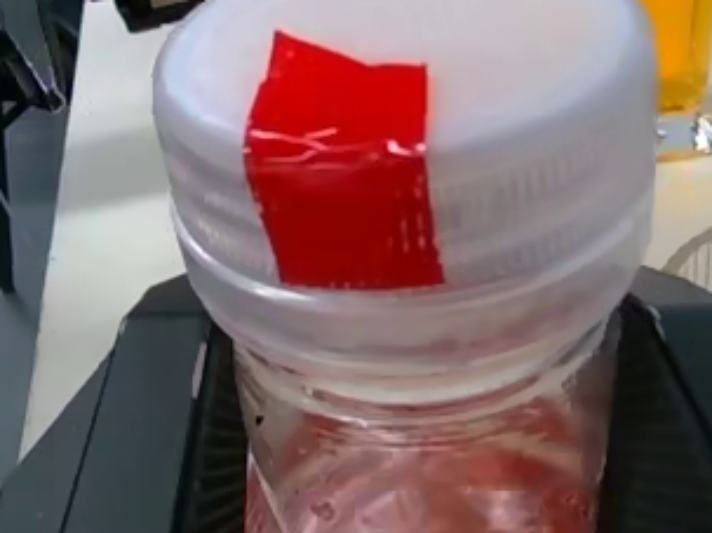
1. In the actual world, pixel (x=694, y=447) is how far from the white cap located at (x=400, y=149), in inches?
1.2
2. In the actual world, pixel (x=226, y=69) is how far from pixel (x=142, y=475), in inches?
1.1
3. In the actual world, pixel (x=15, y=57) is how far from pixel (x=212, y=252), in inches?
5.7
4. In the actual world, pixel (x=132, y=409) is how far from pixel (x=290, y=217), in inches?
0.8
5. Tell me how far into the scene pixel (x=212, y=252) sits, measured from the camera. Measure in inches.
2.6
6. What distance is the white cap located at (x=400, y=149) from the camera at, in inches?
2.2
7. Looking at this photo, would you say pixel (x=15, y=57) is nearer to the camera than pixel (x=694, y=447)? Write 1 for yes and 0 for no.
0
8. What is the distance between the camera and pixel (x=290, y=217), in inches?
2.3
